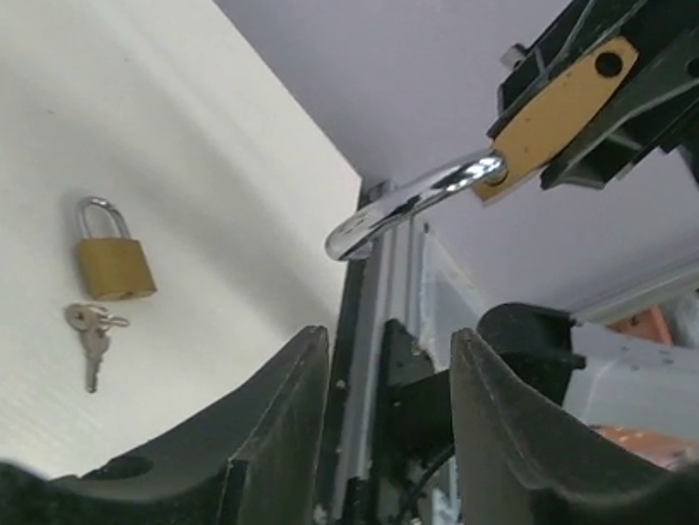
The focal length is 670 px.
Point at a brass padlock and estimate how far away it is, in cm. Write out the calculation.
Pixel: (113, 263)
Edge pixels: (77, 260), (135, 240)
Apparent span = sqrt((135 - 77)^2 + (260 - 240)^2) = 61 px
Real span ≈ 3.3 cm
Depth = focal length * real span / apparent span = 670 * 3.3 / 61 = 36.2 cm
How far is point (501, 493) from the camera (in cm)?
8.0
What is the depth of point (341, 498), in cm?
45.3
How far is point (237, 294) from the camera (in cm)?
43.7
